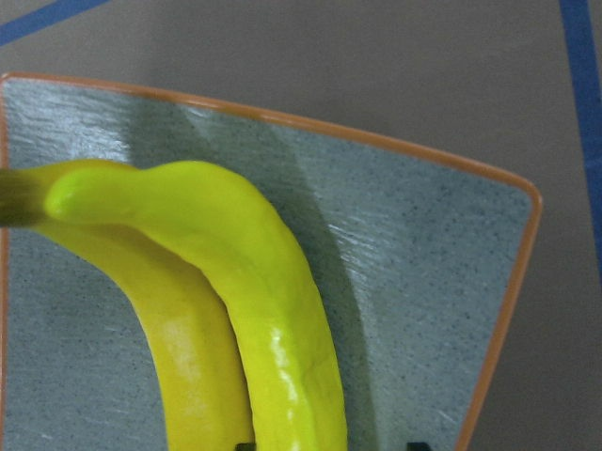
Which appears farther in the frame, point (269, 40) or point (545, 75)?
point (269, 40)

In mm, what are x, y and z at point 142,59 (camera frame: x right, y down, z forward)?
(-82, -86, 224)

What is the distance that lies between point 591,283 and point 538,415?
7.1cm

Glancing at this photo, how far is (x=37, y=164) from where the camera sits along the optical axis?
0.184 m

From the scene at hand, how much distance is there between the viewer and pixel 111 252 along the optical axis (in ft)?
0.512

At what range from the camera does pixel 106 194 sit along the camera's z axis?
128mm

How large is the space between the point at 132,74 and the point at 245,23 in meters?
0.067

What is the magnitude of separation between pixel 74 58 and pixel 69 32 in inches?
0.53

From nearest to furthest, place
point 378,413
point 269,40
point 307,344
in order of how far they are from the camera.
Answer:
1. point 307,344
2. point 378,413
3. point 269,40

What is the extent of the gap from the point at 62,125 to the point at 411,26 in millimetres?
153

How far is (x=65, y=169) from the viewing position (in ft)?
0.440

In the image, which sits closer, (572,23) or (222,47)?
(572,23)

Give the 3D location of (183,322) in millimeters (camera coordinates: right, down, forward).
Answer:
(-45, 37, 169)

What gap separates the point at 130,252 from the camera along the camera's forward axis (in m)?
0.157

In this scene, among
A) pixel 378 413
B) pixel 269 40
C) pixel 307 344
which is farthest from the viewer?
pixel 269 40

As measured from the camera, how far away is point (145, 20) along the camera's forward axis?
220mm

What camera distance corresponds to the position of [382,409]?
0.182m

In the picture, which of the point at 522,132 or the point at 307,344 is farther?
the point at 522,132

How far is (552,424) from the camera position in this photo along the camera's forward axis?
0.698ft

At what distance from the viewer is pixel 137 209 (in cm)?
13.4

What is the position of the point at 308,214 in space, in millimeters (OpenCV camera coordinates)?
(3, -5, 171)

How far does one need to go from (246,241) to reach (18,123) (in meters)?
0.111

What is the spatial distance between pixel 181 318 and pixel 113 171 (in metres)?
0.065
